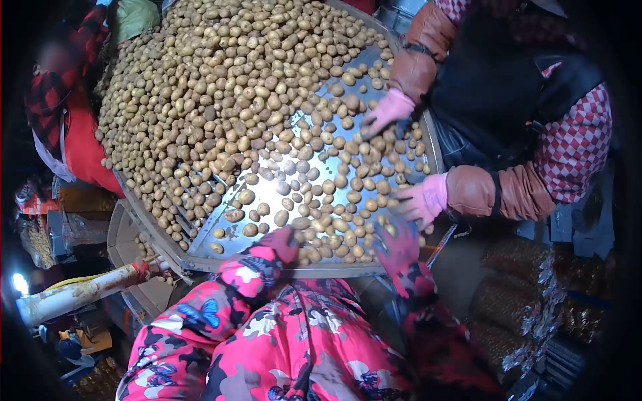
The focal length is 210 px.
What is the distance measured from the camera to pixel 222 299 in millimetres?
271

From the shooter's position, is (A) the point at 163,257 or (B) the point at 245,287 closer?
(B) the point at 245,287

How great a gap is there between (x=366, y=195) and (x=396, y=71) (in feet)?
1.031

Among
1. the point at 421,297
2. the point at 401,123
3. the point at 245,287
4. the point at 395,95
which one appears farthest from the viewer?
the point at 401,123

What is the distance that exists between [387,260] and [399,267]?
0.034 meters

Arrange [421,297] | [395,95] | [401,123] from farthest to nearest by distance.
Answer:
[401,123] → [395,95] → [421,297]

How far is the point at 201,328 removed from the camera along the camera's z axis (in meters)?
0.213

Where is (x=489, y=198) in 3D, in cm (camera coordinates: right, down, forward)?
(34.4, -0.8, 30.2)

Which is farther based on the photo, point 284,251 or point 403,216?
point 403,216

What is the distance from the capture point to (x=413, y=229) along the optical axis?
0.458m

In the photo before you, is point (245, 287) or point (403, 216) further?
point (403, 216)

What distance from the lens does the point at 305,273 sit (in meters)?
0.461

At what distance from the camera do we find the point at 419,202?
1.397ft

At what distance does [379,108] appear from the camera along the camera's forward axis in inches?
17.11

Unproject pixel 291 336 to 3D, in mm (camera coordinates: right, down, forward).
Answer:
(-32, 172, 224)

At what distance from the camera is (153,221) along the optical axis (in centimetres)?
45.1

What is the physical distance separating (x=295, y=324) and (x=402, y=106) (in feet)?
1.563

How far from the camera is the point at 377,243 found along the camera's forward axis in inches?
18.53

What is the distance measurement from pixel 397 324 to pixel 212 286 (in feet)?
1.204

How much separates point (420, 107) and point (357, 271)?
18.42 inches

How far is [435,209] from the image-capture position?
1.342 feet

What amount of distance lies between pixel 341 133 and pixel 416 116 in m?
0.226

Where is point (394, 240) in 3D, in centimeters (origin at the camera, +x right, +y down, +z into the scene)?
(17.8, 8.3, 43.7)
